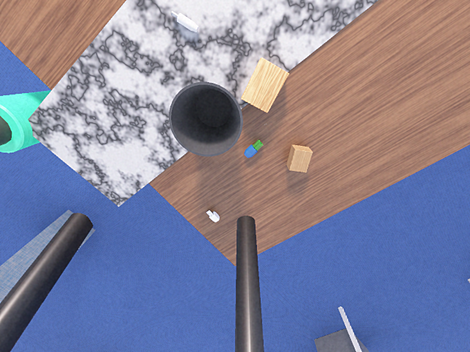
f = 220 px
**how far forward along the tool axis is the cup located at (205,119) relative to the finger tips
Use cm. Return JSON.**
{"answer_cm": 27.1}

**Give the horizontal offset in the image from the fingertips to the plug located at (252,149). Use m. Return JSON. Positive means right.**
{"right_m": 0.062}

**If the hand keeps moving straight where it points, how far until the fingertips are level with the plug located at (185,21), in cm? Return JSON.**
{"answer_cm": 29.1}

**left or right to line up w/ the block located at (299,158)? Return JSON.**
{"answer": "right"}

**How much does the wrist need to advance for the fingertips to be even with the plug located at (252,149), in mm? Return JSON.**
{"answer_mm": 255}

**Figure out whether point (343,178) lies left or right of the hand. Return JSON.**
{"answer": "right"}

